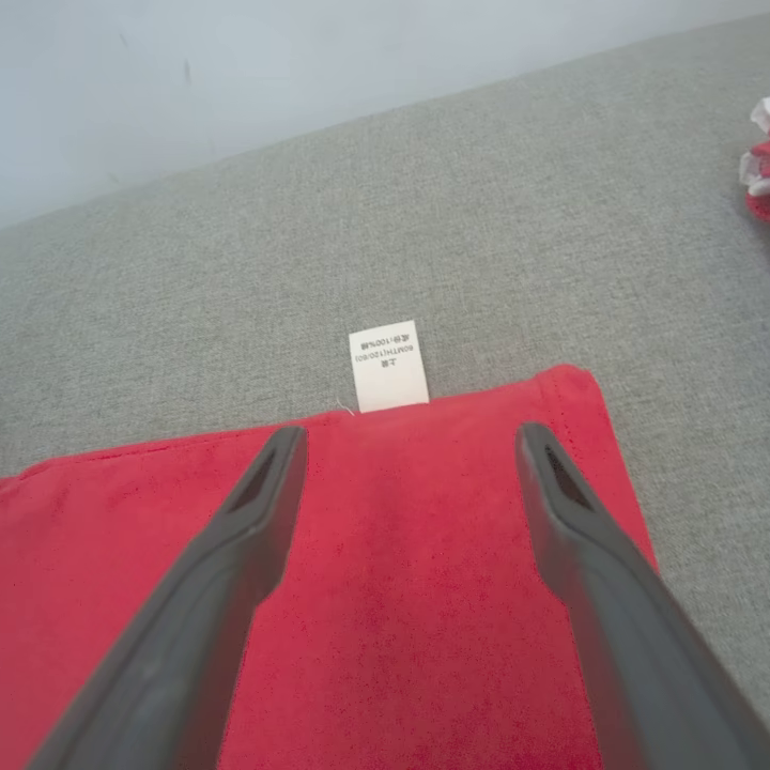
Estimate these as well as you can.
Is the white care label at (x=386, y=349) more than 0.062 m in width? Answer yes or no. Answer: no
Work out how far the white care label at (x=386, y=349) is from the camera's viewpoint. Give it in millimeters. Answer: approx. 215 mm
